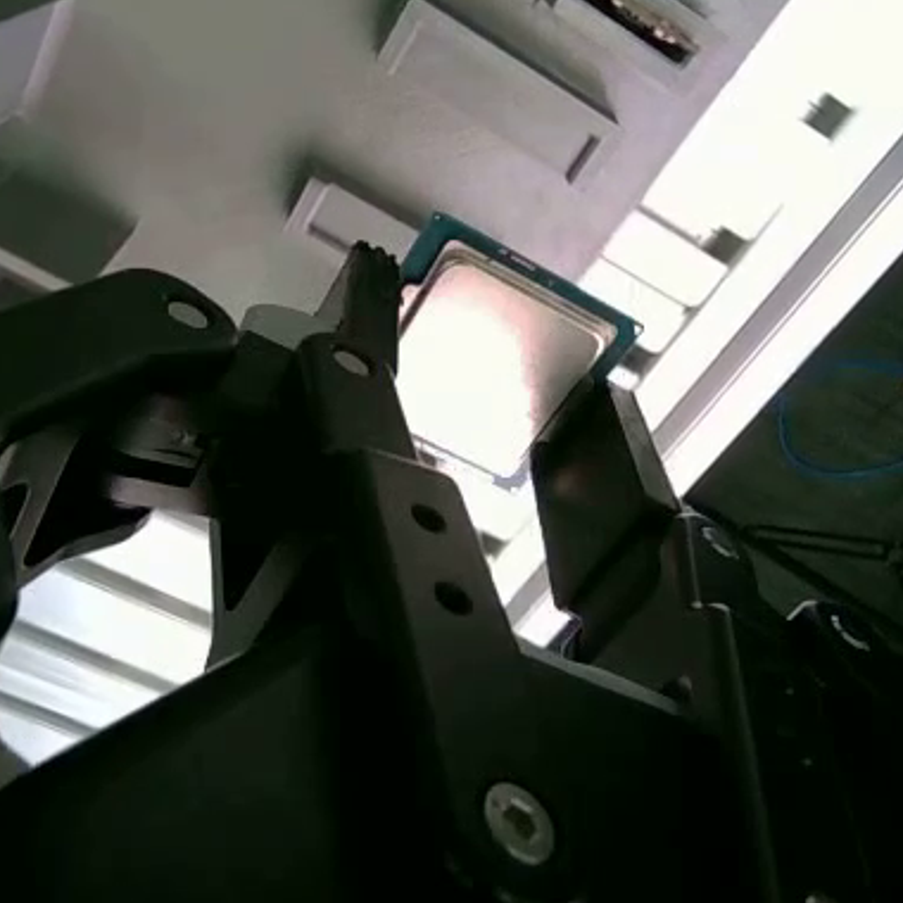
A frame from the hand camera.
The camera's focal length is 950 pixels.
[request] In the real world, how wide is the shallow rectangle near <433, 51>?
[reply] 1.7 centimeters
[request] Longest side of the shallow rectangle near <433, 51> — how long?
[reply] 5.7 centimeters
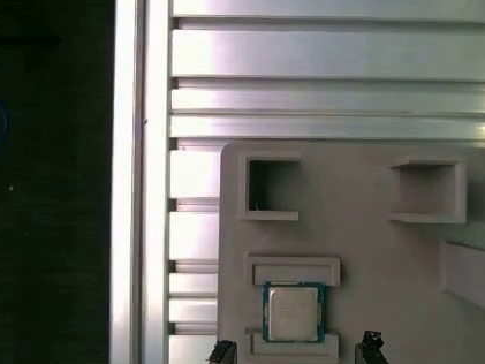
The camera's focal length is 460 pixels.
[request] In the real world, how wide is the chip near <292, 305>?
[reply] 3.6 centimeters
